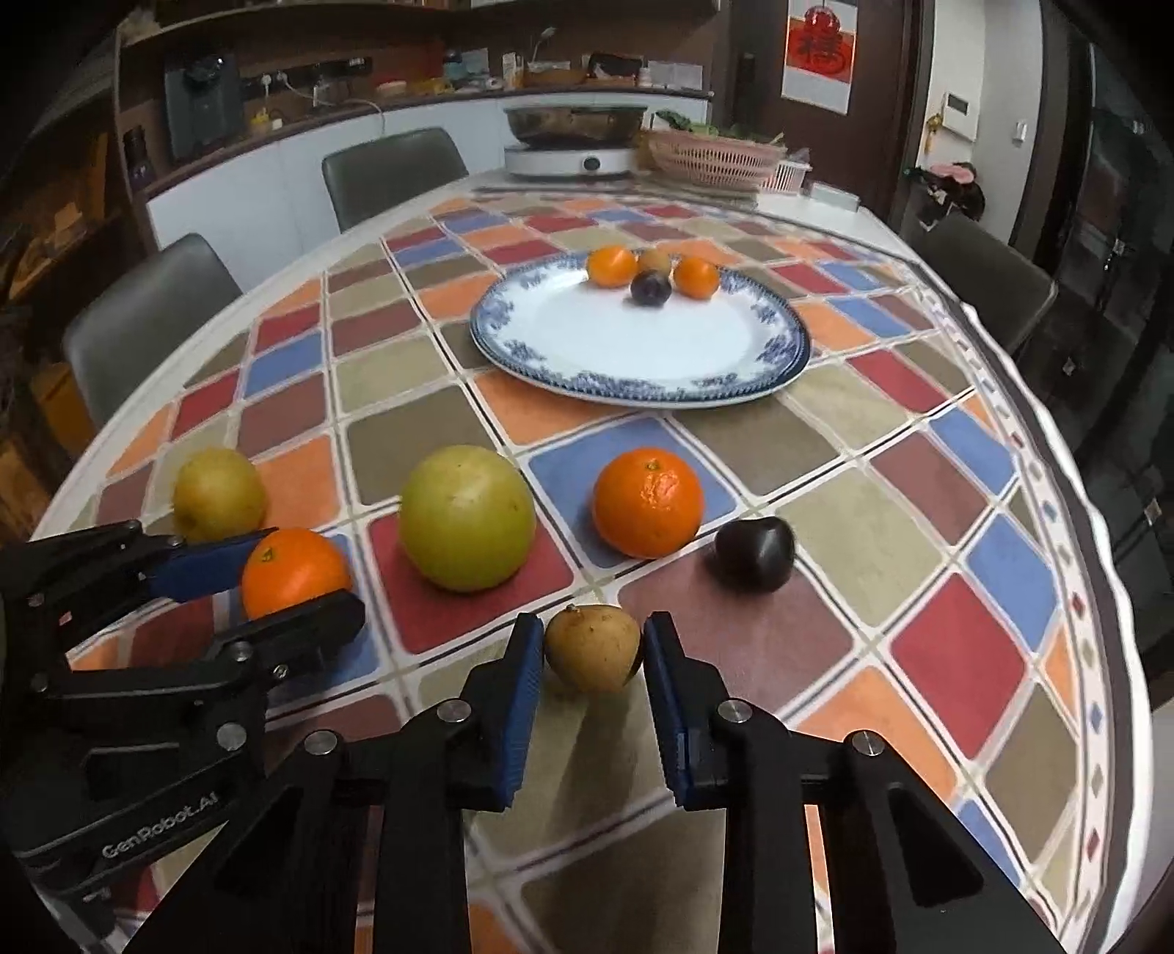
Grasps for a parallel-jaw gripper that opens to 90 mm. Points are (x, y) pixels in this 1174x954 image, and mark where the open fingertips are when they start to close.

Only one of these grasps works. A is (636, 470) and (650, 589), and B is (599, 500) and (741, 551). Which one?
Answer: A

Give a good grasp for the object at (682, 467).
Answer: [[628, 615], [708, 474]]

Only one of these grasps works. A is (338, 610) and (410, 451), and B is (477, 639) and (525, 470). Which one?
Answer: B

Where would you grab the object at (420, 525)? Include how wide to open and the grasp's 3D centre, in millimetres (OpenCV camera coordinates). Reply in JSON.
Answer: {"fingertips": [[384, 573], [562, 510]], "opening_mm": 69, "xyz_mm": [-43, 13, 157]}

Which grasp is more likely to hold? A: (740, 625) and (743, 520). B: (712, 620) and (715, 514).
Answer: A

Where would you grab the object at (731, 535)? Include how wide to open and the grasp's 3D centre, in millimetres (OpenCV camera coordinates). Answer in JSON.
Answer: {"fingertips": [[712, 621], [761, 513]], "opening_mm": 53, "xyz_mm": [53, 20, 158]}

